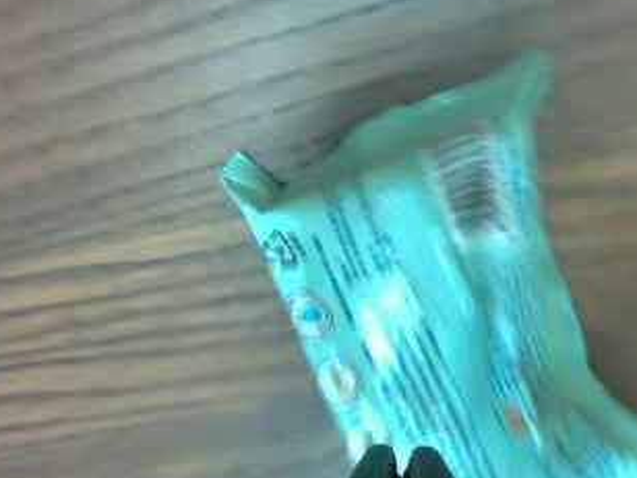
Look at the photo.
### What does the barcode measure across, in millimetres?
Somewhere near 14 millimeters.

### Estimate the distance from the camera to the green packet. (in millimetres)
The depth is 147 millimeters.

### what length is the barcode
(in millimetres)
It's 22 millimeters long.

